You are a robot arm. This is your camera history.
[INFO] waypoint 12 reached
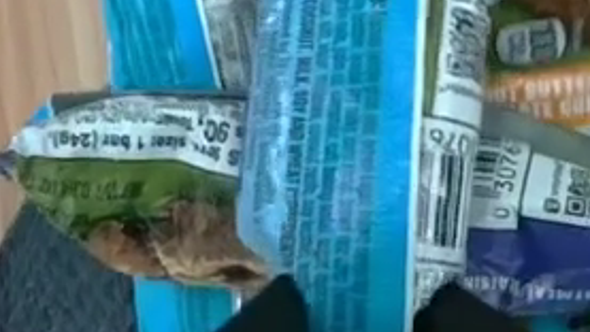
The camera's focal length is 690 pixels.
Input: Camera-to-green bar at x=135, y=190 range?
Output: The z-distance from the camera to the green bar at x=135, y=190 is 11.8 cm.
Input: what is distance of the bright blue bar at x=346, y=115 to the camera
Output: The range from the camera to the bright blue bar at x=346, y=115 is 9.5 cm.
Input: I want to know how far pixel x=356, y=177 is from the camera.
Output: The range from the camera to pixel x=356, y=177 is 9.3 cm.
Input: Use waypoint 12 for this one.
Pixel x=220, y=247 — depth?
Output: Pixel x=220, y=247 is at a depth of 11.7 cm.
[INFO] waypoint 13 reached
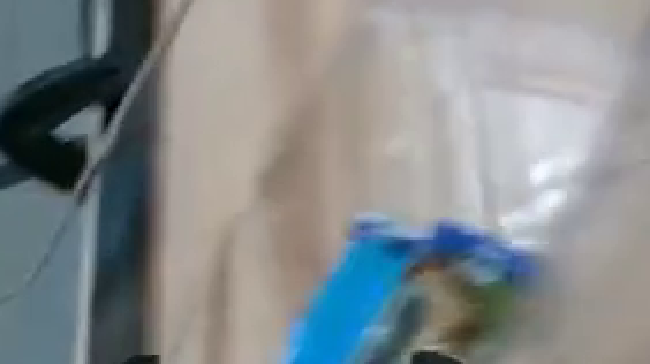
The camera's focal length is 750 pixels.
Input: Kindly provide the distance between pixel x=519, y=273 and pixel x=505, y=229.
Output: The actual distance between pixel x=519, y=273 and pixel x=505, y=229 is close to 1.9 cm.
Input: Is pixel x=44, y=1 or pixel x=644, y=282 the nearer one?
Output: From the camera's viewpoint, the closer of pixel x=44, y=1 and pixel x=644, y=282 is pixel x=644, y=282.
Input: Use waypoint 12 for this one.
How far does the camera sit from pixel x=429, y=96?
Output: Looking through the camera, pixel x=429, y=96 is about 9.3 cm away.
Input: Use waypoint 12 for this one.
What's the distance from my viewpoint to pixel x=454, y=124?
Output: Pixel x=454, y=124 lies at roughly 9.5 cm from the camera.
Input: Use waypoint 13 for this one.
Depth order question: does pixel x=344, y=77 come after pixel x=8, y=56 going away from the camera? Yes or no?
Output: no
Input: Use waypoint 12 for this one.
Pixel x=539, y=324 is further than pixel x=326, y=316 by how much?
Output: Along the optical axis, pixel x=539, y=324 is offset behind pixel x=326, y=316 by 2.0 cm.
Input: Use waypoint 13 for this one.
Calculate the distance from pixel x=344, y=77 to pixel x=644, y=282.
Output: The real-world distance between pixel x=344, y=77 and pixel x=644, y=282 is approximately 14.7 cm.
